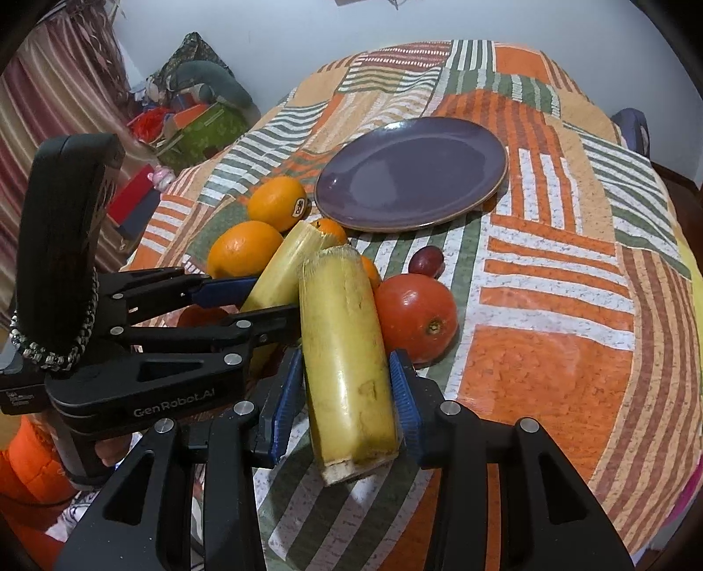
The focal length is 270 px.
[request] From where this photo was taken, how far away is the surface at [191, 426] (inches)?
[reply] The depth at the surface at [191, 426] is 2.7 inches.
[request] Can you tell how far the surface at [544, 144] is from the camera (inches)?
[reply] The depth at the surface at [544, 144] is 8.0 inches.
[request] Please estimate how far the surface at [340, 209] lies from the surface at [544, 144]. (in inches)
[reply] The surface at [544, 144] lies at a distance from the surface at [340, 209] of about 9.5 inches.
[request] How big is the depth gap between the surface at [340, 209] and the surface at [458, 397] (inches)?
[reply] The distance from the camera to the surface at [340, 209] exceeds that to the surface at [458, 397] by 4.9 inches.
[request] What's the distance to the surface at [404, 260] from the camera position (inches)?
[reply] In this image, the depth of the surface at [404, 260] is roughly 7.3 inches.
[request] From where this photo was taken, how far away is the surface at [185, 131] (inches)?
[reply] From where the picture was taken, the surface at [185, 131] is about 42.8 inches away.
[request] How far is the surface at [458, 397] located from the surface at [532, 124] (inches)?
[reply] A straight line from the surface at [458, 397] to the surface at [532, 124] would be 13.1 inches long.
[request] If I drew a straight line from the surface at [185, 131] to the surface at [404, 260], how long would it be (inches)?
[reply] A straight line from the surface at [185, 131] to the surface at [404, 260] would be 59.6 inches long.
